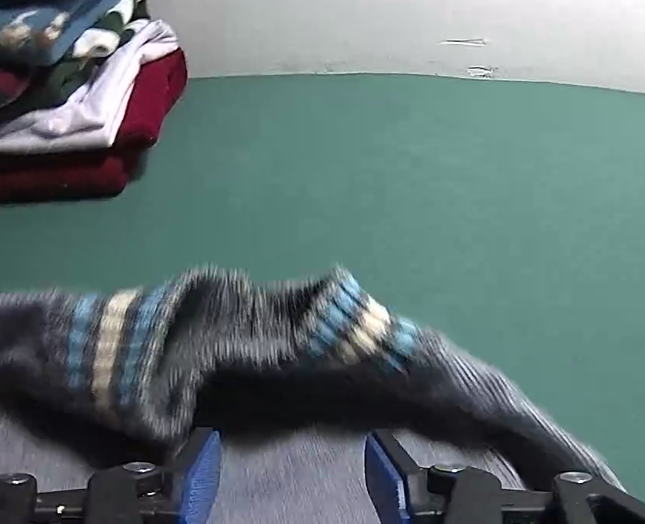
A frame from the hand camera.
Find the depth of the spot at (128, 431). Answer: 7.9 in
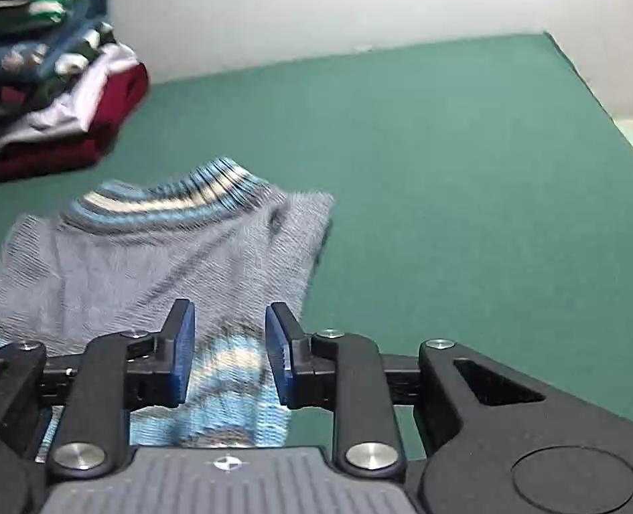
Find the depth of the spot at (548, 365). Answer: 9.0 in
